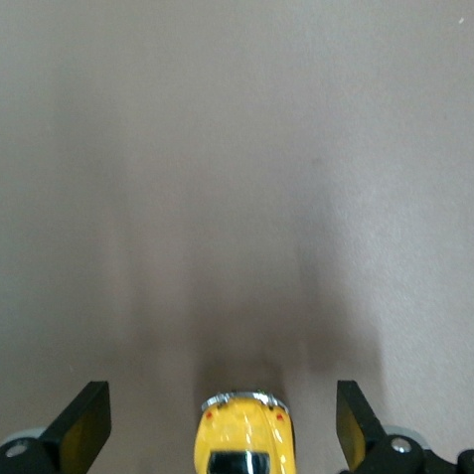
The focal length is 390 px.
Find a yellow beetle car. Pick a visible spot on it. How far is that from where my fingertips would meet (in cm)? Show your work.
Where the fingertips would meet: at (224, 388), depth ≈ 16.4 cm
Yellow beetle car: at (243, 439), depth ≈ 15.5 cm
Ahead = object depth − fingertip depth = 15.5 − 16.4 = -0.9 cm
Right of the fingertips ≈ 0.8 cm
Down from the fingertips ≈ 1.7 cm
Straight-line distance = √(ahead² + right² + down²) = √((-0.9)² + 0.8² + 1.7²) = 2.1 cm
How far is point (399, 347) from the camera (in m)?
0.181
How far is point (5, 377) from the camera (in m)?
0.208
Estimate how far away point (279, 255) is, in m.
0.192
